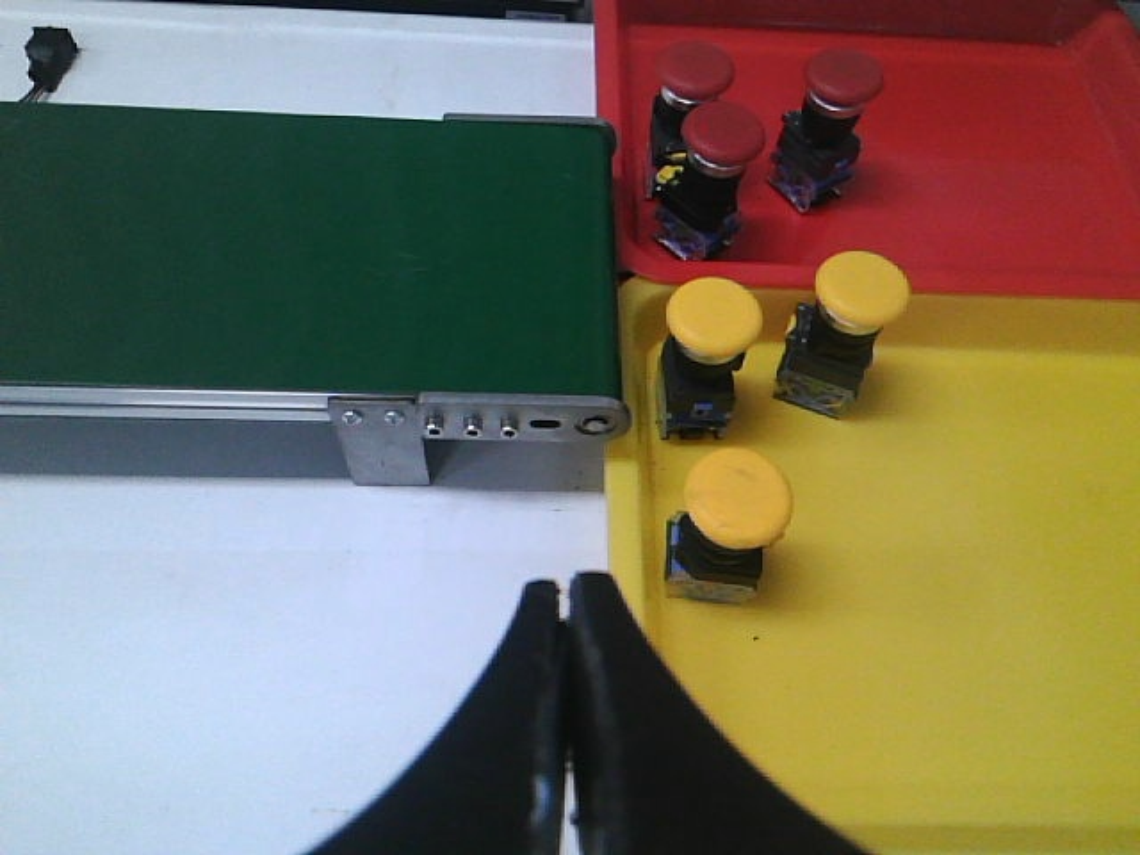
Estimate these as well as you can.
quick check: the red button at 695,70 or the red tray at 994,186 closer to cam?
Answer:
The red button
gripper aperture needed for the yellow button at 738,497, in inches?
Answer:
1.4 inches
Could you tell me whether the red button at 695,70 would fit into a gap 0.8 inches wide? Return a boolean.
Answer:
False
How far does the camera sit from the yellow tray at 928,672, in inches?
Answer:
13.7 inches
